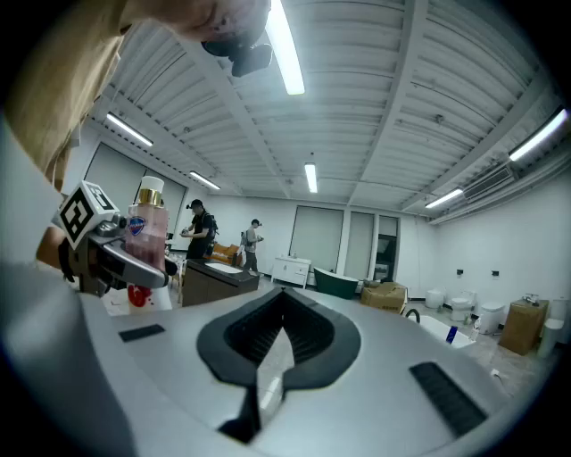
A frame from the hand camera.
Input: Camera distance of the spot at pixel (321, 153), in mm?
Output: 2299 millimeters
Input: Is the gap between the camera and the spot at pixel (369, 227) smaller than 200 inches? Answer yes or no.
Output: yes
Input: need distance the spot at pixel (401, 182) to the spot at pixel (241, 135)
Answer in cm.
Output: 350 centimeters
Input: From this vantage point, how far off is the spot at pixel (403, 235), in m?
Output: 3.36 meters
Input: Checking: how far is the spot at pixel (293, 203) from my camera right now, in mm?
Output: 4527 millimeters
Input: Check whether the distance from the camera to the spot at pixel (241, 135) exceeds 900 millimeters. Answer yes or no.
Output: yes
